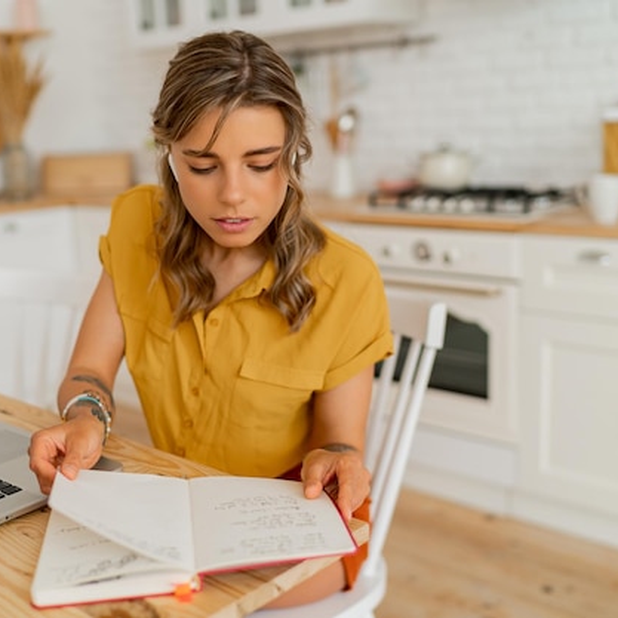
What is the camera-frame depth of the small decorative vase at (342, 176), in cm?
343.5
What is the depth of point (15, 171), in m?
3.898
